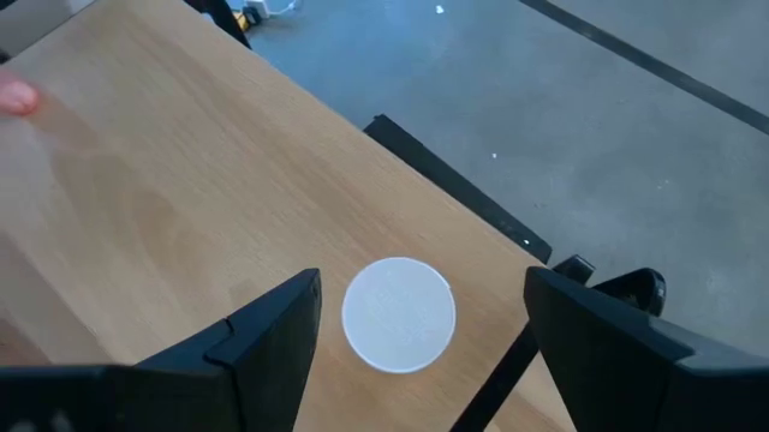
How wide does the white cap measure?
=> 4.4cm.
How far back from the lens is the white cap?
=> 15.3cm.
